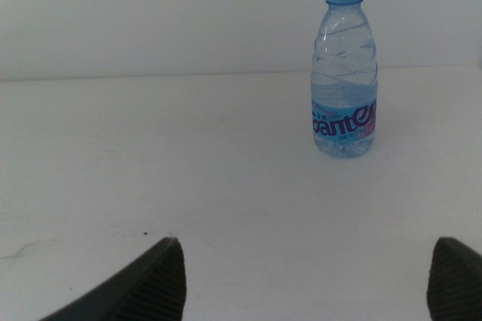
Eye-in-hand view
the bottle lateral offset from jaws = right 1.7 inches
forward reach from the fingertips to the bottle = 10.3 inches
